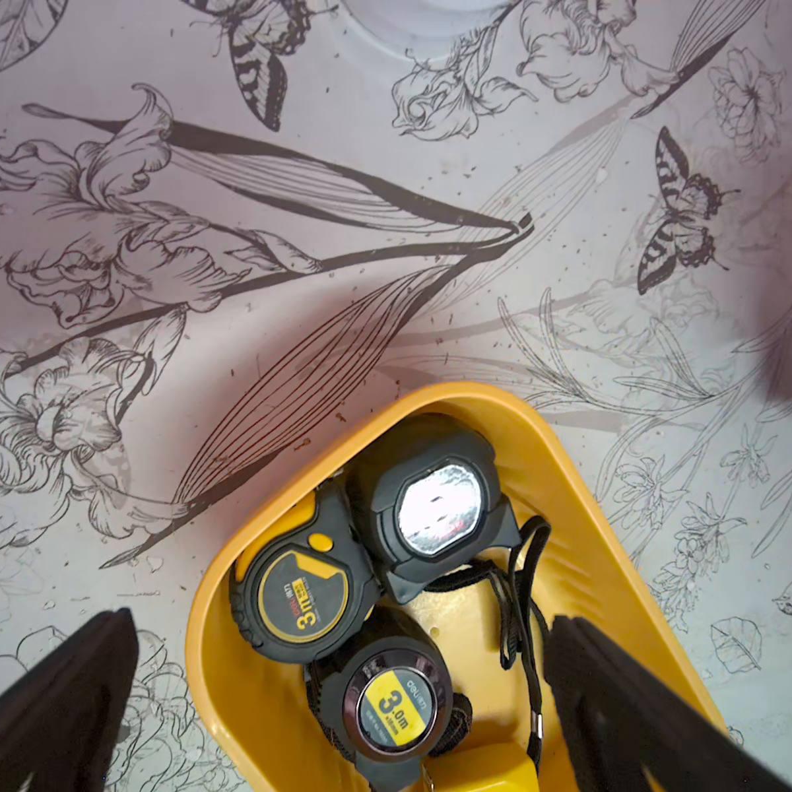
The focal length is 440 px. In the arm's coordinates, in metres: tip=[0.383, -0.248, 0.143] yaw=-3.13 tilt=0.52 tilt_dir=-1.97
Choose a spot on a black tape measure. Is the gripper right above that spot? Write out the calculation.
Black tape measure: at (305, 592)
Going straight down, the gripper lands at: (299, 516)
Error right in the image ~ 0.003 m
Error up in the image ~ -0.029 m
Image right, in the arm's axes = (cos(yaw), sin(yaw)) = (cos(-3.13), sin(-3.13)) = (-1.000, -0.012)
Image up, in the arm's axes = (-sin(yaw), cos(yaw)) = (0.012, -1.000)
Move = error right * image right + error up * image up = 0.003 * (-1.000, -0.012) + (-0.029) * (0.012, -1.000) = (-0.003, 0.029) m
Goal = tip + move = (0.383, -0.248) + (-0.003, 0.029) = (0.380, -0.219) m
Length of the move = sqrt((-0.003)**2 + 0.029**2) = 0.029 m
Lined up (within 0.02 m)? 0.029 >= 0.02, so no
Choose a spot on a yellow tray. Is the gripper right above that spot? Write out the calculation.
Yellow tray: at (248, 691)
Going straight down, the gripper lands at: (299, 516)
Error right in the image ~ -0.021 m
Error up in the image ~ -0.064 m
Image right, in the arm's axes = (cos(yaw), sin(yaw)) = (cos(-3.13), sin(-3.13)) = (-1.000, -0.012)
Image up, in the arm's axes = (-sin(yaw), cos(yaw)) = (0.012, -1.000)
Move = error right * image right + error up * image up = -0.021 * (-1.000, -0.012) + (-0.064) * (0.012, -1.000) = (0.020, 0.064) m
Goal = tip + move = (0.383, -0.248) + (0.020, 0.064) = (0.403, -0.184) m
Length of the move = sqrt(0.020**2 + 0.064**2) = 0.067 m
Lined up (within 0.02 m)? 0.067 >= 0.02, so no
